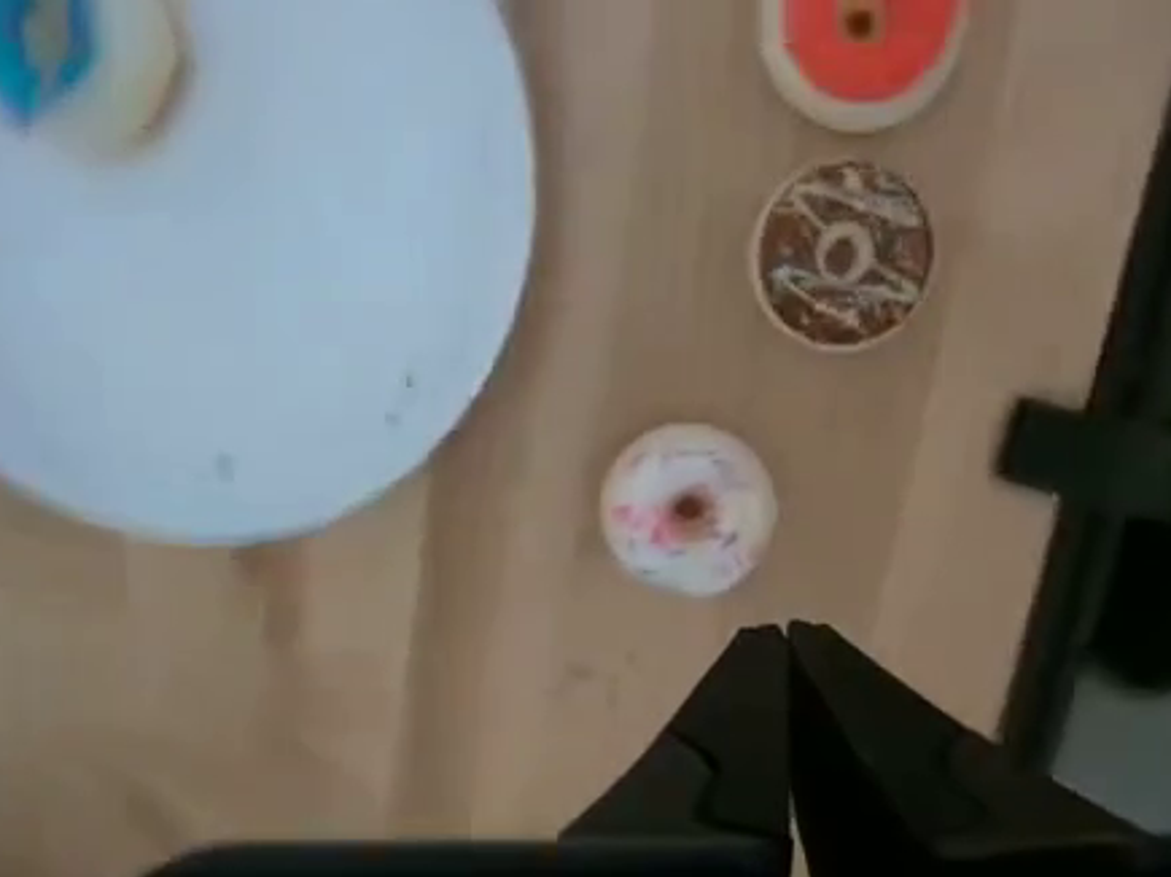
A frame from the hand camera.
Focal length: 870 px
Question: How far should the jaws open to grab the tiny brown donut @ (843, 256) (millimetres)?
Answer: 47 millimetres.

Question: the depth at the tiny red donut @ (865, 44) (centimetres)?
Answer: 21.4 centimetres.

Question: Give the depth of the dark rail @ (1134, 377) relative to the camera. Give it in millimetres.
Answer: 248 millimetres.

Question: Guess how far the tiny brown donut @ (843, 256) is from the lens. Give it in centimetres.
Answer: 23.2 centimetres.

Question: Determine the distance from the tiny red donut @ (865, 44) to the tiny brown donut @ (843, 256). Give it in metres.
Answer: 0.051 metres.

